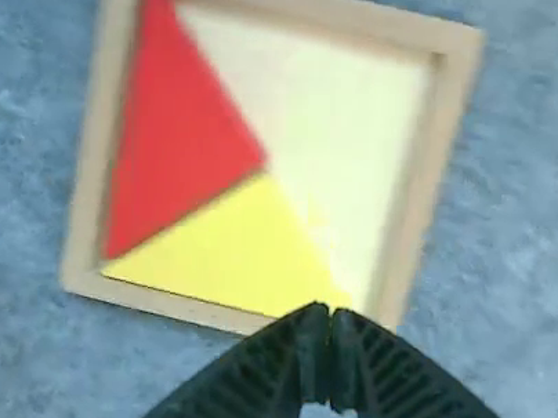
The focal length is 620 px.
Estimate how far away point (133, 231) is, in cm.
21.3
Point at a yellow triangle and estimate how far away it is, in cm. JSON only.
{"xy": [243, 253], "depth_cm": 21.3}
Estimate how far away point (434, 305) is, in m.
0.222
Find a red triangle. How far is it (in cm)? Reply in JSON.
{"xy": [188, 145], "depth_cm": 20.6}
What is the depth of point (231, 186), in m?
0.208
